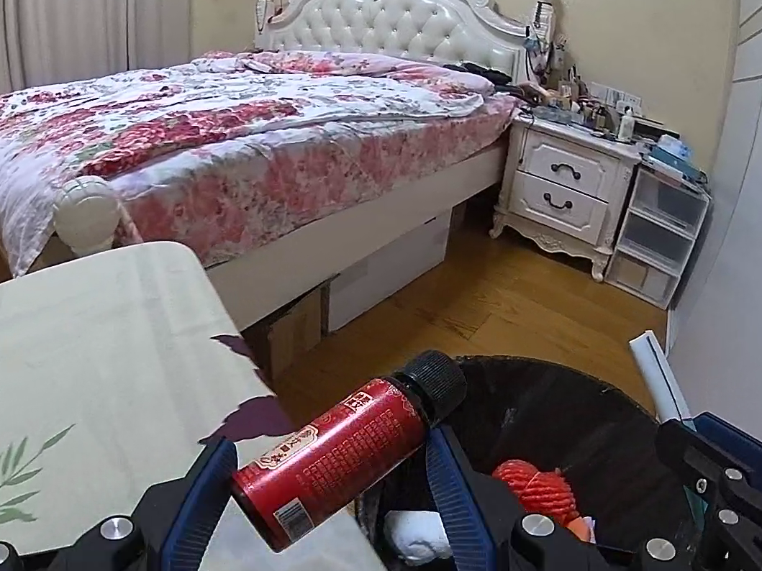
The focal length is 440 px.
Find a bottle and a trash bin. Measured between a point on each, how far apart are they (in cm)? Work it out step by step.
Bottle: pixel (350, 446), depth ≈ 10.6 cm
Trash bin: pixel (545, 414), depth ≈ 34.6 cm
Offset in the image plane ≈ 19.0 cm
Depth offset = 34.6 - 10.6 = 24.0 cm
Total distance = √(offset in the image plane² + depth offset²) = √(19.0² + 24.0²) = 30.6 cm
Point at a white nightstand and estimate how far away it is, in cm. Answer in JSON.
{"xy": [565, 180], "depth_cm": 146.4}
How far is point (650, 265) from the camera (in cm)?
140.1
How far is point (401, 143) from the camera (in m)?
1.016
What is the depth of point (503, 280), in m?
1.539
